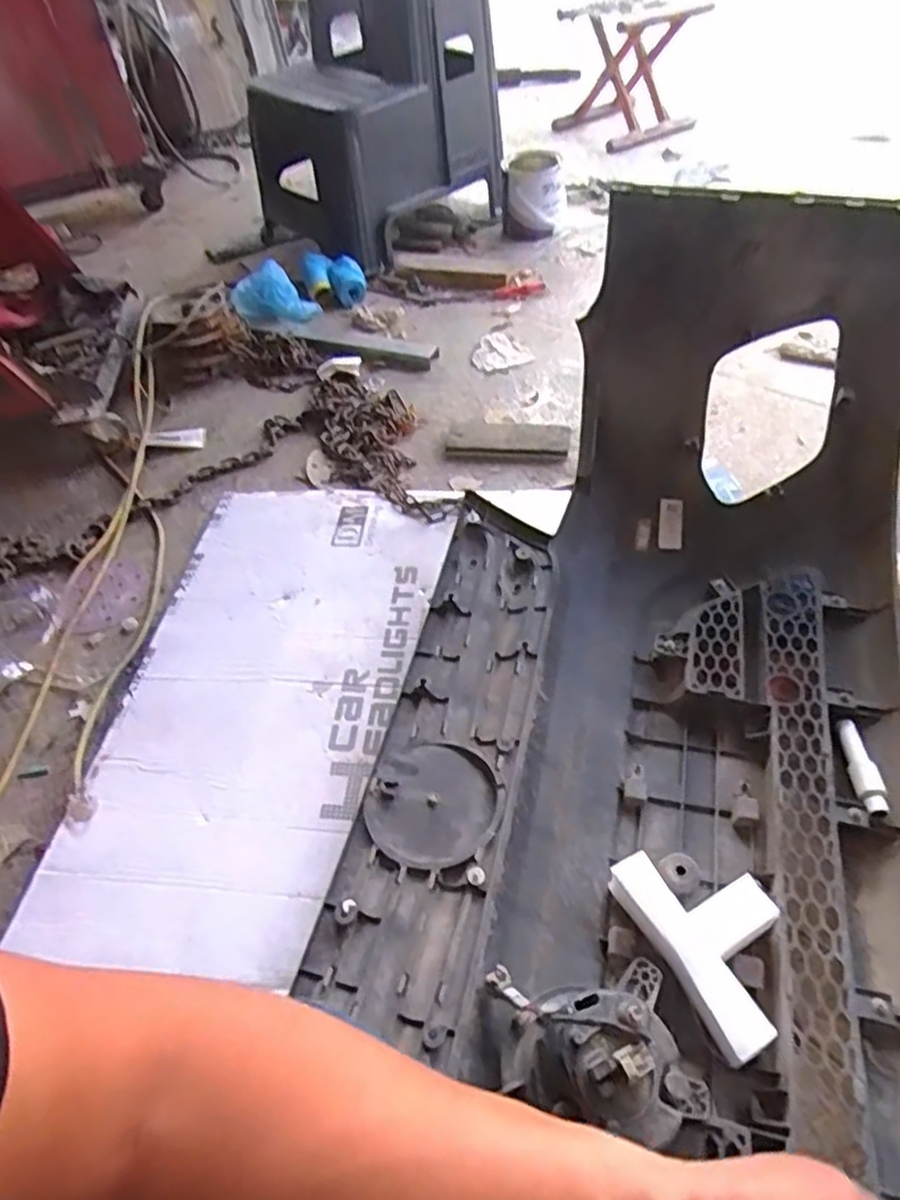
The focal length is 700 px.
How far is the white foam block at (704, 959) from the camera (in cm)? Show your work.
Opposite edges: (638, 851), (772, 1044)
Physical size: about 21.5 cm
Size in pixels = sqrt((772 - 638)^2 + (1044 - 851)^2) = 235 px
Depth = focal length * physical size / size in pixels = 700 * 21.5 / 235 = 64.0 cm
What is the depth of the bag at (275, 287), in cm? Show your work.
Opposite edges: (258, 266), (311, 320)
Physical size: about 16.3 cm
Size in pixels = sqrt((311 - 258)^2 + (320 - 266)^2) = 76 px
Depth = focal length * physical size / size in pixels = 700 * 16.3 / 76 = 150.1 cm
